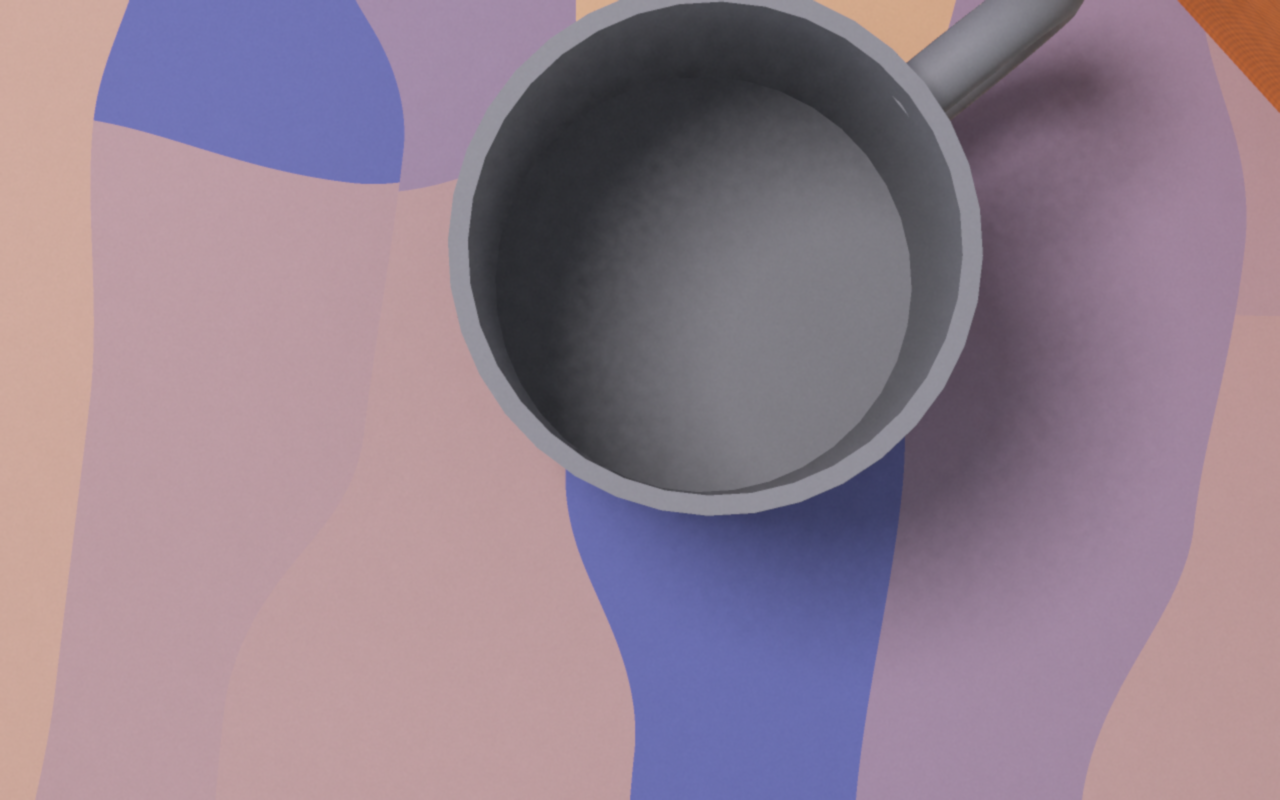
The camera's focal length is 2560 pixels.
Question: How much distance separates the camera from the mug at (727, 242)? Answer in centimetres. Tell me briefly.
Answer: Close to 45.8 centimetres.

Question: Out of point (1010, 333) and point (1023, 46), which is closer in? Answer in a sentence.
Answer: Point (1023, 46) is in front.

Question: How far back from the lens is point (175, 686)? Answer in centimetres. Tell me briefly.
Answer: Somewhere near 46.0 centimetres.

Question: I'd like to know how much farther point (783, 514) is than point (498, 392) from where the camera is. Answer in centimetres. Tell me briefly.
Answer: Roughly 7.6 centimetres farther from the camera.

Question: Measure the straight-line distance from the mug at (727, 242) to point (783, 514). Answer in centimetres. Answer in a sentence.
Answer: They're about 5.0 centimetres apart.

Question: What's the camera depth reading for point (843, 506)? Answer in centimetres. Tell me briefly.
Answer: Approximately 46.1 centimetres.

Question: How far is point (1010, 333) from point (175, 686)? Answer in centimetres. Tell me briefly.
Answer: Looks like 16.3 centimetres.

Question: Tell me the distance from the camera to point (783, 463). Answer in centimetres. Tell me briefly.
Answer: Maybe 45.7 centimetres.

